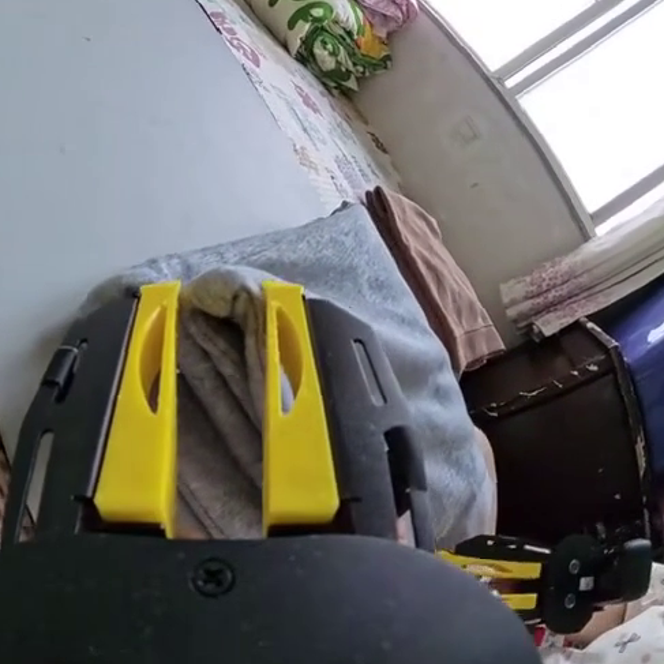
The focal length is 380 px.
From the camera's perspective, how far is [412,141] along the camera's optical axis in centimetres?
145.9

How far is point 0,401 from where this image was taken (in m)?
0.112

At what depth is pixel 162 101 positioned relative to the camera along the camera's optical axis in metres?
0.279

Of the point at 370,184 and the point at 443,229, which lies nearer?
the point at 370,184

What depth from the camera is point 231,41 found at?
58.1 centimetres

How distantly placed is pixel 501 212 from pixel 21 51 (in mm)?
1519

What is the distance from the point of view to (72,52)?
0.204 m

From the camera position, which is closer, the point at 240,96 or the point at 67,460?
the point at 67,460

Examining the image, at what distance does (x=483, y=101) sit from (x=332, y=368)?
163.0 cm

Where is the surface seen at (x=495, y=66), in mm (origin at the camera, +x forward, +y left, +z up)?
(1442, -830, 1137)

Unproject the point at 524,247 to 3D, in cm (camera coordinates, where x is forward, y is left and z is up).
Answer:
(136.5, -73.5, 28.6)

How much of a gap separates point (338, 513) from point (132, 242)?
0.642 feet

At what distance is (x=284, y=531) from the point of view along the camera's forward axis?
6.7cm

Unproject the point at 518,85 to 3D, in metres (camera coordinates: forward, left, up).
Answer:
(1.397, -0.891, 1.005)

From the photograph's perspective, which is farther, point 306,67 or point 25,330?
point 306,67

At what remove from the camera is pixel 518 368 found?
1.164m

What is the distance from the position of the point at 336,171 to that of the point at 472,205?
3.020ft

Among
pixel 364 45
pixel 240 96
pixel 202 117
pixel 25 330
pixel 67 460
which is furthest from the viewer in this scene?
pixel 364 45

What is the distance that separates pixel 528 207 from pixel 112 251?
1502 mm

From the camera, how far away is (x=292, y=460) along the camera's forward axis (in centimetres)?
7.4

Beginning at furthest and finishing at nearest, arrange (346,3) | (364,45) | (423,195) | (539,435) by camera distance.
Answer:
(423,195), (364,45), (346,3), (539,435)

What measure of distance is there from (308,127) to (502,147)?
38.97 inches

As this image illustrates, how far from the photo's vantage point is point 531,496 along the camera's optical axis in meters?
0.766
